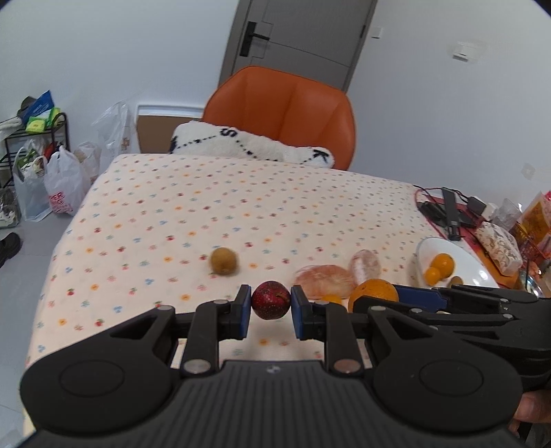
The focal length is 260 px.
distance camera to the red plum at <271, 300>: 14 cm.
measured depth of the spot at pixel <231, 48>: 123 cm.
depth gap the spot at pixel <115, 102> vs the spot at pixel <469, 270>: 89 cm.
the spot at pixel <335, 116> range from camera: 72 cm.
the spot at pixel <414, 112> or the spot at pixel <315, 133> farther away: The spot at pixel <414, 112>.
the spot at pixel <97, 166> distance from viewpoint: 121 cm.
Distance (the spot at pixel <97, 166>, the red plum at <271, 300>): 154 cm.
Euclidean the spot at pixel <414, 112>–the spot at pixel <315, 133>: 75 cm.
